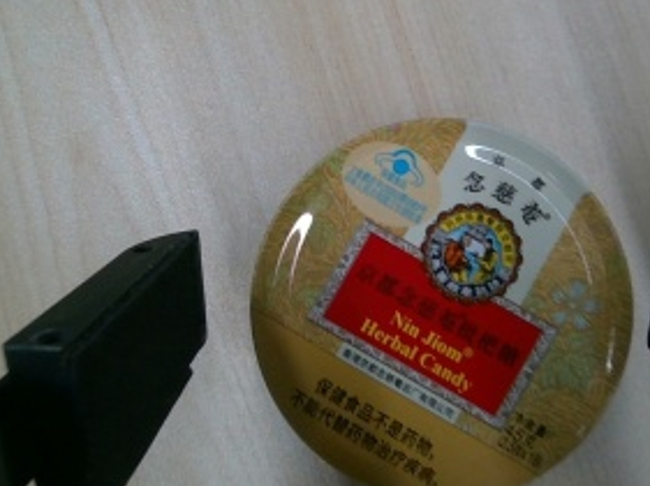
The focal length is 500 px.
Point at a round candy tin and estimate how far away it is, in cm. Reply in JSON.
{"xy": [442, 292], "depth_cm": 9.2}
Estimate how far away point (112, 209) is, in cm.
11.9
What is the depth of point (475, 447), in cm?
9.1
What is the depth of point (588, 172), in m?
0.116
